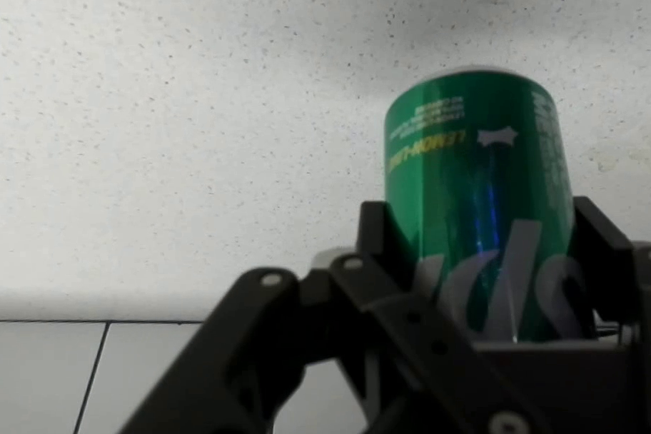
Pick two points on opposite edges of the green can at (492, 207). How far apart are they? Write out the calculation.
Actual span: about 5.0 cm
Opposite edges: (396, 224), (571, 194)
Apparent span = sqrt((571 - 396)^2 + (224 - 194)^2) = 178 px
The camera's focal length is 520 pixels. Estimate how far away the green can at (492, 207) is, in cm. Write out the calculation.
Distance from the camera = focal length * actual span / apparent span = 520 * 5.0 / 178 = 14.6 cm
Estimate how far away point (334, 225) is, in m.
0.479
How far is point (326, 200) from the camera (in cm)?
44.9
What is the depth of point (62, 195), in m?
0.431
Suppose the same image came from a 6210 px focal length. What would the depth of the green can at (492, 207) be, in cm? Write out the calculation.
Distance from the camera = focal length * actual span / apparent span = 6210 * 5.0 / 178 = 174.4 cm
